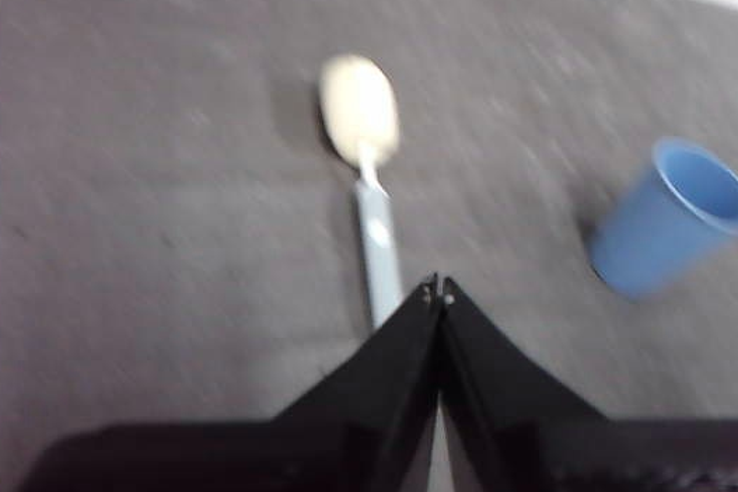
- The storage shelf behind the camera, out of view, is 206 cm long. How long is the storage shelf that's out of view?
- The storage shelf is 206 cm long.
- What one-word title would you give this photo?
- Tableware
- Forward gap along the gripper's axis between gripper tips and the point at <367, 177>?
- ~11.9 inches.
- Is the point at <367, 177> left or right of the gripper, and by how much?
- 1.9 inches left.
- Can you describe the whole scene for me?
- A blue cup and a spoon-shaped utensil with a cream head and a pale handle rest on a dull grey-brown surface. The dark jaws of a gripper reach in from the bottom, and the picture is rather blurry.
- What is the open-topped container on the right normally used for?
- Holding drinks
